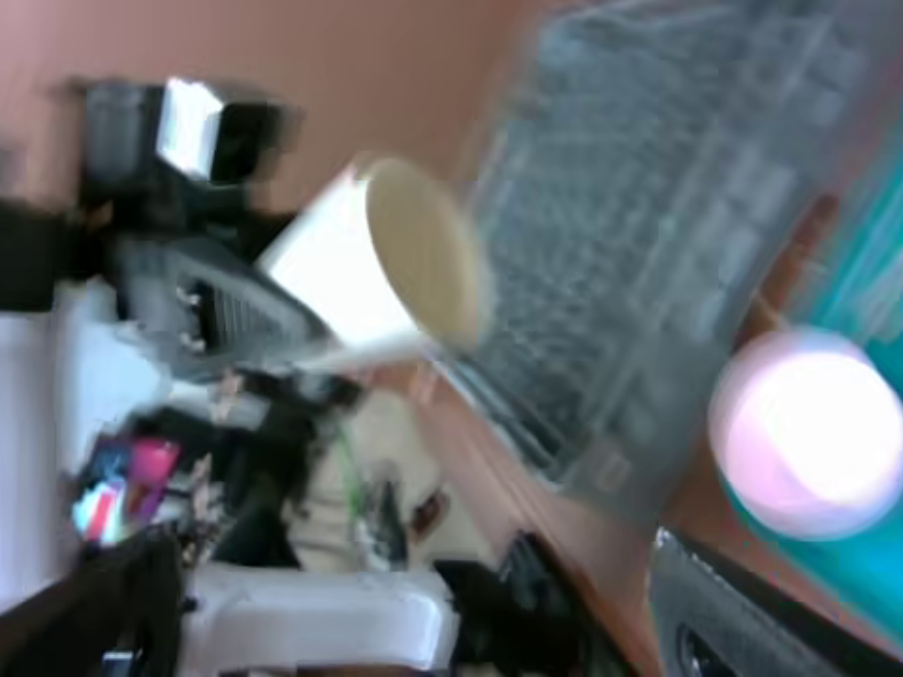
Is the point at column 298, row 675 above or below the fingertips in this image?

Below

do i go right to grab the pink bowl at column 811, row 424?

Yes

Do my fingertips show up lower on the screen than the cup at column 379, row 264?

Yes

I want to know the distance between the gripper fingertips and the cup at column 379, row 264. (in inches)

~5 inches

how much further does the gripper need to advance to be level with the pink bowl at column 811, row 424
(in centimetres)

~28 centimetres

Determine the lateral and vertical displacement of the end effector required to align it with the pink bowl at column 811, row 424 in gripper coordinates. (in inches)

Right: 11 inches / down: 6 inches

